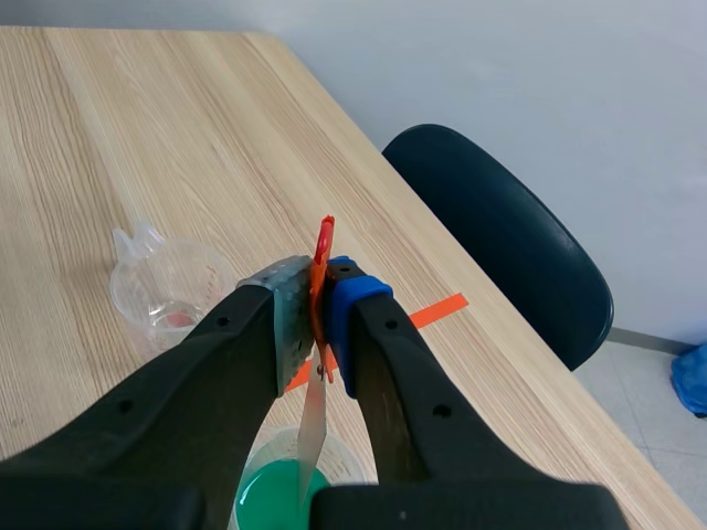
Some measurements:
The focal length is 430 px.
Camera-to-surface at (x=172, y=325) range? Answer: 41.5 cm
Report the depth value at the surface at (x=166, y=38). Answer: 71.9 cm
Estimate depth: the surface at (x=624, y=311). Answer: 149.7 cm
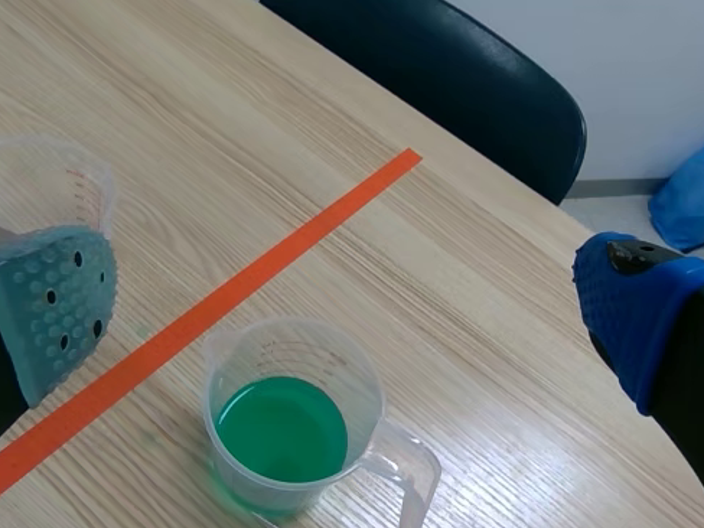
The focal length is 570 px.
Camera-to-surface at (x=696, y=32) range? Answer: 129.4 cm
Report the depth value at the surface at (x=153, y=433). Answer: 34.8 cm
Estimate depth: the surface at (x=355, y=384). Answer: 32.9 cm
